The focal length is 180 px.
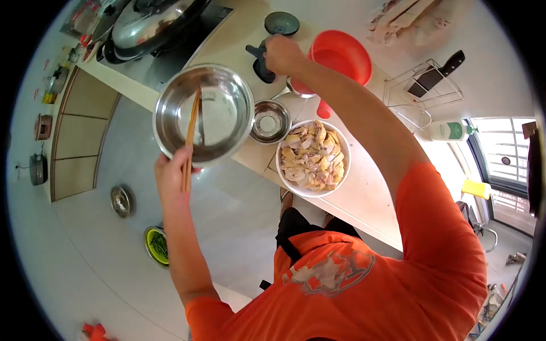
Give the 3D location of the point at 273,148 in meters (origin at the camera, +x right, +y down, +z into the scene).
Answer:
(-0.005, -0.074, 0.525)

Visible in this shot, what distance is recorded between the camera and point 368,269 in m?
0.22

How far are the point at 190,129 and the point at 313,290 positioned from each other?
0.38 m

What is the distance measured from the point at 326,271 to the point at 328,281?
36 mm

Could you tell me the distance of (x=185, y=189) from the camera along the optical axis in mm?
296

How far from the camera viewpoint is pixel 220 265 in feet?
4.98

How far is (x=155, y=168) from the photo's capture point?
28.9 centimetres

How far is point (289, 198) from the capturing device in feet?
4.26

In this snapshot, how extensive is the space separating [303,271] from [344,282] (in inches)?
4.37

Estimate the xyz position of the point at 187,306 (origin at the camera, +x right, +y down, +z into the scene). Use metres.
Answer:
(-0.179, 0.273, 0.246)

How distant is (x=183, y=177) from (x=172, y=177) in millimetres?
25

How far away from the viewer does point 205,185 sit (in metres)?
1.34

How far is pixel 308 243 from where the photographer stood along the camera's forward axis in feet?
1.52

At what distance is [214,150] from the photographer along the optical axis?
39.0 cm

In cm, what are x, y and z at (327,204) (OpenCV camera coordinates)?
(17.2, 10.1, 55.7)

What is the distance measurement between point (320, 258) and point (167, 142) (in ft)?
1.36

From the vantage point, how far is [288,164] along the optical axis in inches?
19.17
